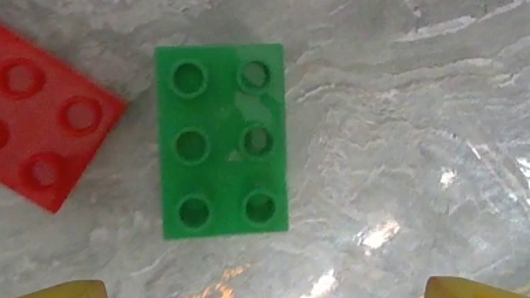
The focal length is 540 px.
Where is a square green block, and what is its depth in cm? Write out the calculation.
Position in the image: (220, 92)
Edges: (219, 45), (225, 234)
Span in pixels = sqrt((225 - 219)^2 + (234 - 45)^2) = 189 px
Real span ≈ 4.7 cm
Depth = focal length * real span / span in pixels = 540 * 4.7 / 189 = 13.4 cm
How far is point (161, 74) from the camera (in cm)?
13.0
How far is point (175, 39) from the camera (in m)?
0.15
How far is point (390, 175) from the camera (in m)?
0.16
